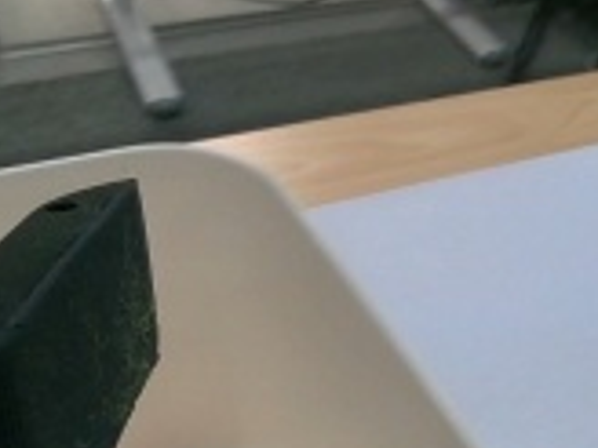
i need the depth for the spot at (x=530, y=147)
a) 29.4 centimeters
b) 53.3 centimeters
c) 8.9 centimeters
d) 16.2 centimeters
b)
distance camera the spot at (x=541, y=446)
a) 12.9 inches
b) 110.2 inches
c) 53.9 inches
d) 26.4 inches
a)
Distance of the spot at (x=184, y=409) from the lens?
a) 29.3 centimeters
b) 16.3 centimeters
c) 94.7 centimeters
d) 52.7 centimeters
a)
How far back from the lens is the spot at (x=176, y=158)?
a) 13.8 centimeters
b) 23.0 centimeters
b)
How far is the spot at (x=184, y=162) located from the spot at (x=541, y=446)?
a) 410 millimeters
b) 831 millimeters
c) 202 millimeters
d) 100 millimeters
c)
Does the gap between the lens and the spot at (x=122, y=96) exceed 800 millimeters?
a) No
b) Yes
b)
